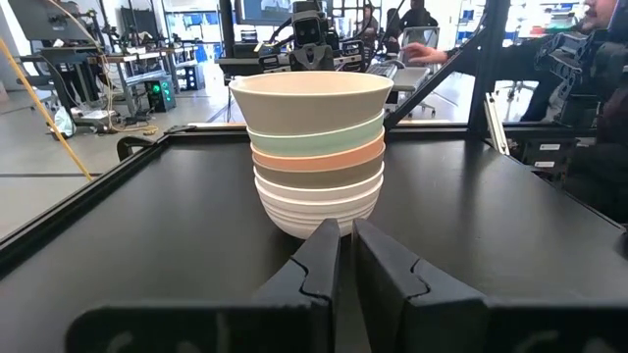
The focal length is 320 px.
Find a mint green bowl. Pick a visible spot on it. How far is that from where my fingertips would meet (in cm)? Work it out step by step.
Where the fingertips would meet: pixel (345, 234), depth: about 11.0 cm
Mint green bowl: pixel (330, 142), depth: about 29.9 cm
Forward = object depth - fingertip depth = 29.9 - 11.0 = 18.9 cm
Right of the fingertips: about 0.3 cm
Down from the fingertips: about -5.4 cm
Distance = sqrt(forward^2 + right^2 + down^2) = sqrt(18.9^2 + 0.3^2 + (-5.4)^2) = 19.7 cm
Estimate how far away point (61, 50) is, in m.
3.736
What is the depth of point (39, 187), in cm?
258.7
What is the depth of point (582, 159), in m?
0.791
